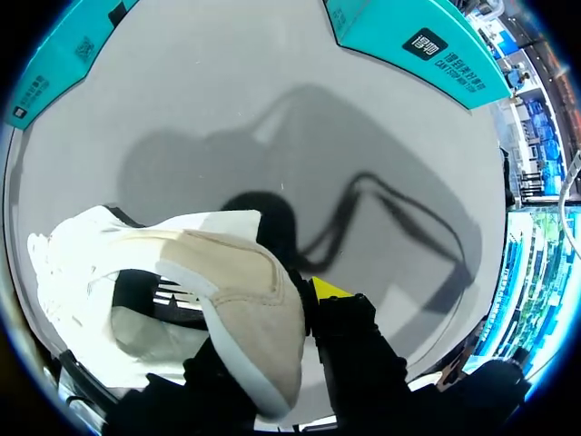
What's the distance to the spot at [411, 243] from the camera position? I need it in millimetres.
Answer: Roughly 207 millimetres.
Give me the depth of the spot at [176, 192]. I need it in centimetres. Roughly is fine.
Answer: I'd say 15 centimetres.
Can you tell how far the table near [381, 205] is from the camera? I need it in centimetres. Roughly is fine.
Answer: It's 20 centimetres away.
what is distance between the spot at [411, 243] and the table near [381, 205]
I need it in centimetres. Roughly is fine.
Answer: Somewhere around 7 centimetres.
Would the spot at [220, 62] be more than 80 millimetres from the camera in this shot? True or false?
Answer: true
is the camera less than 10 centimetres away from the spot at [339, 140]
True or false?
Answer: false
